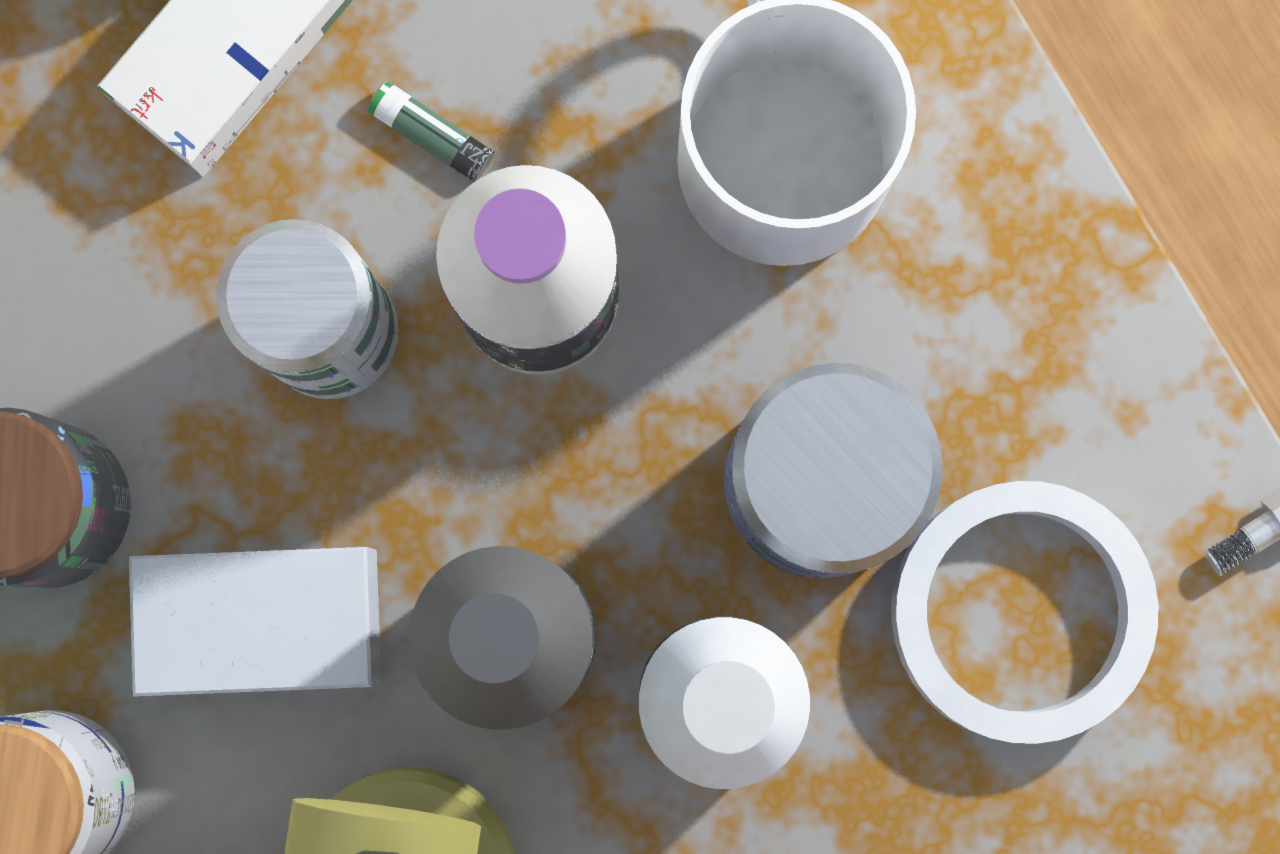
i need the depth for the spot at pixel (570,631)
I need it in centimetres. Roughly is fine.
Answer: It's about 107 cm away.
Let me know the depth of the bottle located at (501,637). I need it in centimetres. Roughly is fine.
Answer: Roughly 104 cm from the viewpoint.
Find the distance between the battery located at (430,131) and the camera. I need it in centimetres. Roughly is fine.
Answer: Maybe 119 cm.
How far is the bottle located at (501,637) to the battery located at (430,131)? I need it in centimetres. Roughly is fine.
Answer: I'd say 24 cm.
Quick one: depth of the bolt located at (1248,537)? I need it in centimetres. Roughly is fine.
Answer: It's about 118 cm away.
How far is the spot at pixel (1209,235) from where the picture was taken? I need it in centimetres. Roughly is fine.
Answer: Roughly 194 cm.
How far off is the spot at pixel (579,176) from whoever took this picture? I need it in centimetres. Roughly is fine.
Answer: Roughly 120 cm.
